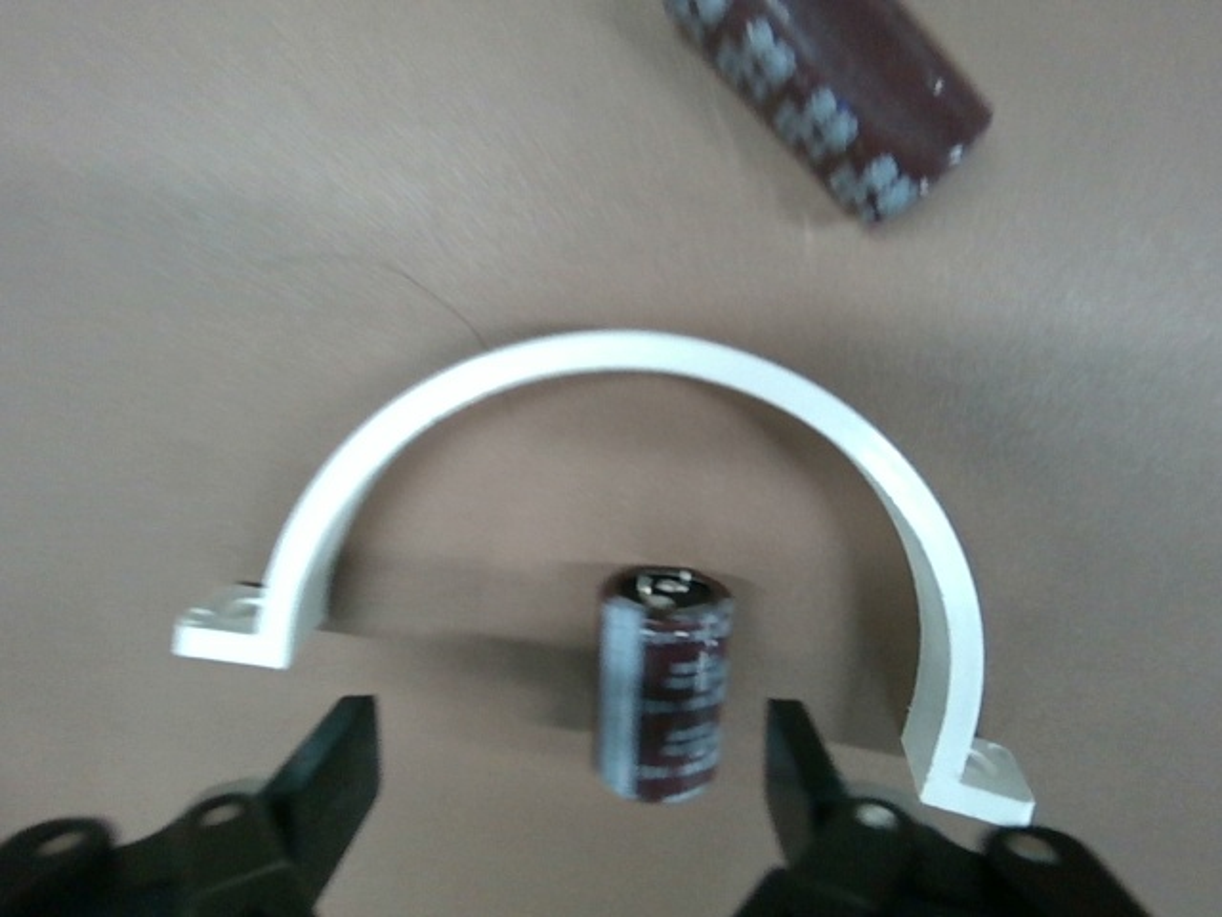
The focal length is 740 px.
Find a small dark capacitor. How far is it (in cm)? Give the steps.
Location: (667, 682)
Edges: (659, 801), (668, 568)
Size in pixels = √((668 − 659)² + (801 − 568)²) = 233 px
Real size ≈ 5.3 cm
Distance from the camera = focal length × real size ÷ size in pixels = 740 × 5.3 ÷ 233 = 16.8 cm
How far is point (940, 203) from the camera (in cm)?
16.2
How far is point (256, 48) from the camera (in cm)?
15.9
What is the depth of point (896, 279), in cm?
16.6
